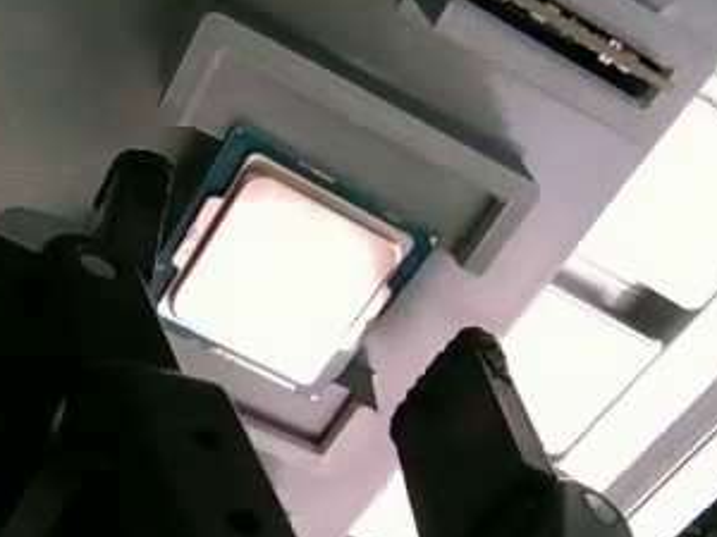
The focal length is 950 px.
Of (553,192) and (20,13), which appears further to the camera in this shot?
(553,192)

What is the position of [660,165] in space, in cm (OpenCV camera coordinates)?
(5.1, -1.7, 17.2)

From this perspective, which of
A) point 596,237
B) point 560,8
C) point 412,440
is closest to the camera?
point 560,8

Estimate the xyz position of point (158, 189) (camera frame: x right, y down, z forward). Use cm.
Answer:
(-2.9, -1.1, 13.7)

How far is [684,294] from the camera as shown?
0.607ft

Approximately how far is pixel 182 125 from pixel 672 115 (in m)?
0.078

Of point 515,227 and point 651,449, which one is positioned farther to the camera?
point 651,449

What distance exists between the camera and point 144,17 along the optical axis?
0.473 feet

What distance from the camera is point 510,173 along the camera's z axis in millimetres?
149

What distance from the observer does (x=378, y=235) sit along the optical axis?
15.0 centimetres

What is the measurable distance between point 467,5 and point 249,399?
7.7 cm

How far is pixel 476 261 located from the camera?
0.508 ft

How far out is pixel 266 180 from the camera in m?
0.144

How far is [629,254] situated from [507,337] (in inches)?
1.04

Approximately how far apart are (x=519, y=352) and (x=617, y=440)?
3.2 centimetres

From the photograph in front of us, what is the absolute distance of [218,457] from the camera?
0.278 feet

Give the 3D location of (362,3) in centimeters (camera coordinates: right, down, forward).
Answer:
(0.0, -4.0, 14.7)

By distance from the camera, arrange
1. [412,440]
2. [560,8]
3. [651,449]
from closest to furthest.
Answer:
[560,8] < [412,440] < [651,449]

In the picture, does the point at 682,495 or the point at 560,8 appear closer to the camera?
the point at 560,8

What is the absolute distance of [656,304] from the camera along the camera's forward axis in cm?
18.7

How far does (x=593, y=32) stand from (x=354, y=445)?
91 mm

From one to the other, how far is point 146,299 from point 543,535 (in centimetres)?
5.5

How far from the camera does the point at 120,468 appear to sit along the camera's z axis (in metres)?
0.083
